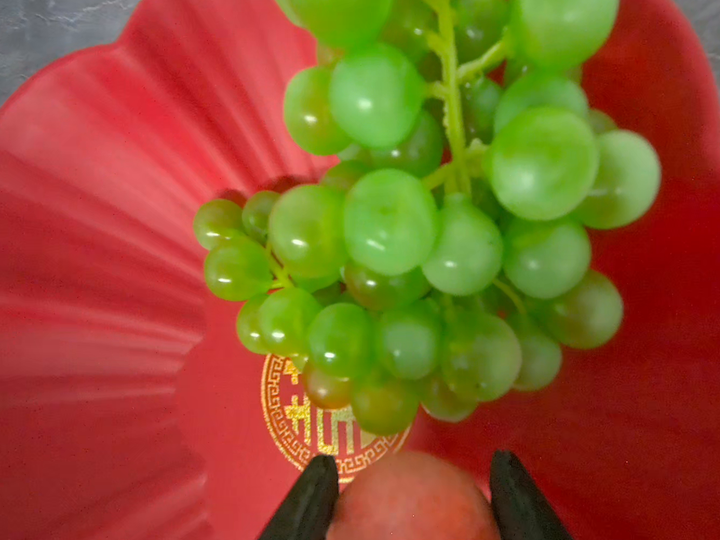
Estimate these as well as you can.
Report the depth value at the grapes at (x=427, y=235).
about 6.3 cm
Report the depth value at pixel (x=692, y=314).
about 7.2 cm
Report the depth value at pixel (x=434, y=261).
about 7.0 cm
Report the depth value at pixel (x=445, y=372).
about 8.1 cm
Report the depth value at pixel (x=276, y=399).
about 14.3 cm
